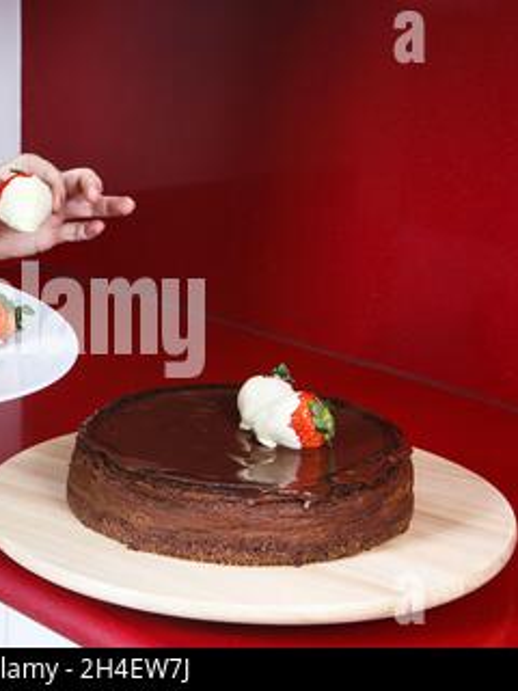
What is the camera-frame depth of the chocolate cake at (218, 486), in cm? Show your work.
Edge pixels: (66, 477), (413, 477)
Real size parallel to the image plane: about 28.3 cm
Apparent size = 413 - 66 = 347 px
Focal length: about 1450 px
Distance = focal length * real size / apparent size = 1450 * 28.3 / 347 = 118.3 cm
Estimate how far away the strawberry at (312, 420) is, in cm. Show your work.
Edge pixels: (307, 390), (307, 449)
Real size parallel to the image plane: about 5.0 cm
Apparent size = 449 - 390 = 59 px
Distance = focal length * real size / apparent size = 1450 * 5.0 / 59 = 122.9 cm
